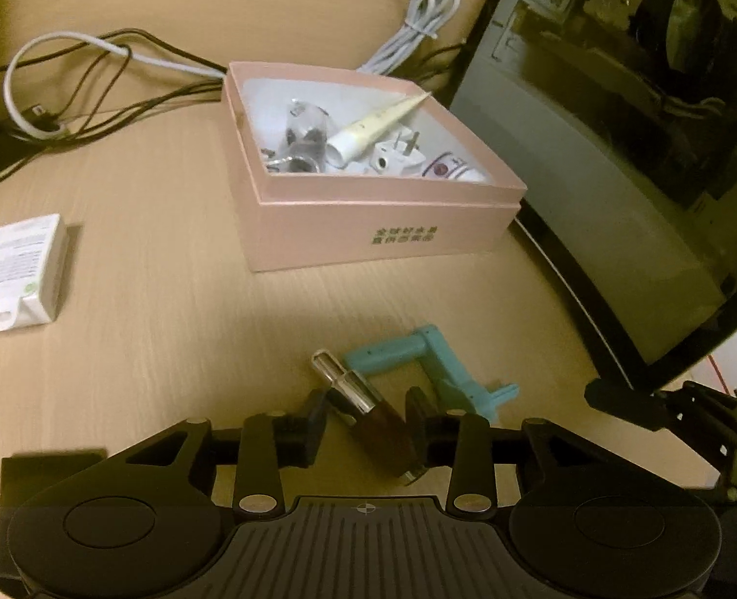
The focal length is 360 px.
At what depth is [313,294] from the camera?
0.216 meters

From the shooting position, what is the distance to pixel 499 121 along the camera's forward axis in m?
0.312

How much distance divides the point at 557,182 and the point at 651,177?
88mm

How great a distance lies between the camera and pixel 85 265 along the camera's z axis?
0.174m

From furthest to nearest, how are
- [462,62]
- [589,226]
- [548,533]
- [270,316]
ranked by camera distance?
[462,62] → [589,226] → [270,316] → [548,533]

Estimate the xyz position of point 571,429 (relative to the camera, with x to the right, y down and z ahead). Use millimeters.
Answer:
(141, 89, 210)

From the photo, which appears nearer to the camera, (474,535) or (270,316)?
(474,535)

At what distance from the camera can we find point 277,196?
174 mm

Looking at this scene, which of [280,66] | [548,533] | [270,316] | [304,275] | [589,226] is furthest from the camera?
[280,66]

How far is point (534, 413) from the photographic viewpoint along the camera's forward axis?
210 millimetres

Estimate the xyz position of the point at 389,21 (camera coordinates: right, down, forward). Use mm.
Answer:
(26, -323, 328)

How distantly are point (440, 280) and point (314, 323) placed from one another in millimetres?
103

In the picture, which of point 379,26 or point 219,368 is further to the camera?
point 379,26

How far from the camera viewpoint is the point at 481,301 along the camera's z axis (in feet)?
0.849

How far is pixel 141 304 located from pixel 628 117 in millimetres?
396

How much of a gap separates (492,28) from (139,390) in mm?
443

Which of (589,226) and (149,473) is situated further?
(589,226)

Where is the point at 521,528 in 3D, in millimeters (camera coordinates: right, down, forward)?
(27, 40, 50)

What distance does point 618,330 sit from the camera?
0.756 feet

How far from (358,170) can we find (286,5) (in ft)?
0.695

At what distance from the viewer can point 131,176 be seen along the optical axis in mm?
230

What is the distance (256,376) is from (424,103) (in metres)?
0.316

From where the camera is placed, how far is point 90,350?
147 mm
